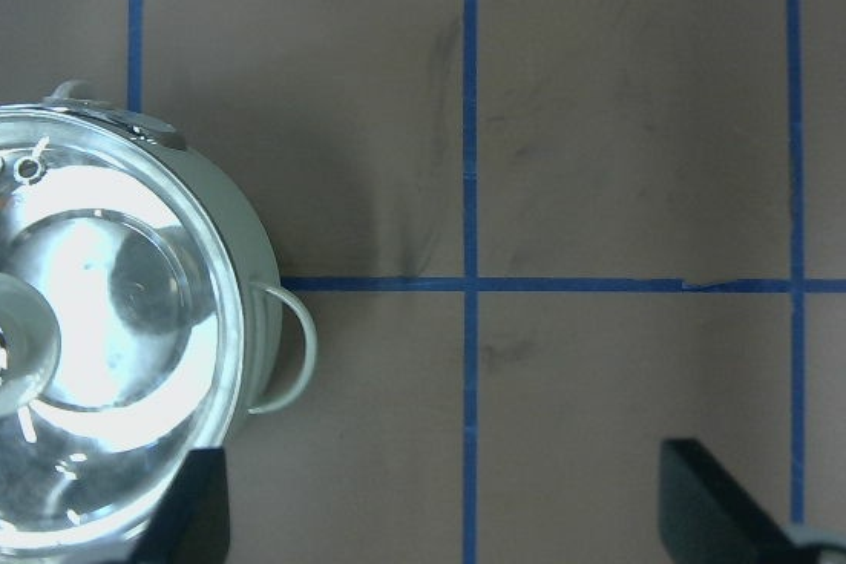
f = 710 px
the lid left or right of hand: left
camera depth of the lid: 0.346 meters
